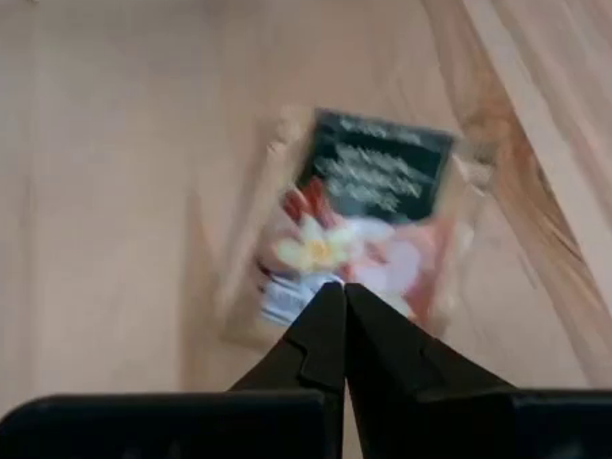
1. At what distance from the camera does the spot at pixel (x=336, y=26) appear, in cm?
Around 15.2 centimetres.
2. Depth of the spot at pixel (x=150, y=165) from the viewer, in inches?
Depth: 6.4 inches.
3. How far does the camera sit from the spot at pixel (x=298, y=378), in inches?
About 2.4 inches.
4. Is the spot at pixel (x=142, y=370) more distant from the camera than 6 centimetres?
Yep.
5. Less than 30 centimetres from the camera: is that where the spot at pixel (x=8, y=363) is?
Yep.
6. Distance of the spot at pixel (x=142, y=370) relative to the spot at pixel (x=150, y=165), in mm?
Around 72 millimetres.
